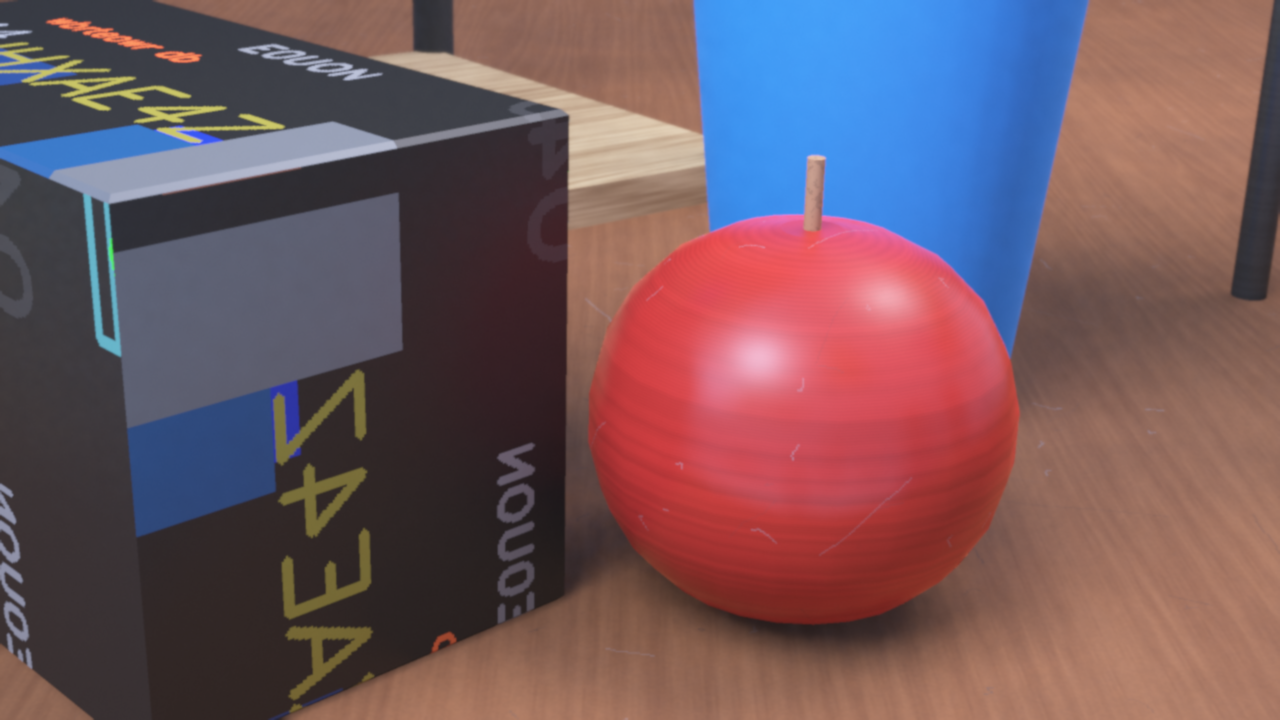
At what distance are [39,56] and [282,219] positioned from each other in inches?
2.92

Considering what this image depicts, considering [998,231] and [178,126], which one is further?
[998,231]

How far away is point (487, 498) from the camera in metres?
0.25

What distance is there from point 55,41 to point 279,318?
86 millimetres

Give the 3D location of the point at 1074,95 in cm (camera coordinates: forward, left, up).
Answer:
(60.3, -14.5, 8.8)

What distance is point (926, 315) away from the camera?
239 mm

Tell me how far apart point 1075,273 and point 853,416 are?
20.6cm

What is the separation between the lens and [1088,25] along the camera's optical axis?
28.65 inches

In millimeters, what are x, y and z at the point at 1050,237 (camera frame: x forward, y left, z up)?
(448, -102, 30)

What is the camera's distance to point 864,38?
0.950 feet

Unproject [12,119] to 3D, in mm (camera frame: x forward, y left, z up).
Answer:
(228, 79, 30)

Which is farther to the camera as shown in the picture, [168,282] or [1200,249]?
[1200,249]

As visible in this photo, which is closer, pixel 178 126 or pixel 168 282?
pixel 168 282

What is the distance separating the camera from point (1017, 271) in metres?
0.32

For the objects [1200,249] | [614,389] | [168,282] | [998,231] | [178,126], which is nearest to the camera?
[168,282]

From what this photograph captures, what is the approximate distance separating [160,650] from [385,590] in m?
0.03

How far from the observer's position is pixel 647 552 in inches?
9.90

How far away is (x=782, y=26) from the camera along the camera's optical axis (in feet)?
0.97

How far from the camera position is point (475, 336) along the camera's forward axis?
0.24 m

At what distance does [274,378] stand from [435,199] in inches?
1.21

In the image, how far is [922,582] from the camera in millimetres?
247

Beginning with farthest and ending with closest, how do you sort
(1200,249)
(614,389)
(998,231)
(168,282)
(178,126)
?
(1200,249) > (998,231) > (614,389) > (178,126) > (168,282)

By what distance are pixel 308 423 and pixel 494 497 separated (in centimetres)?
3.6
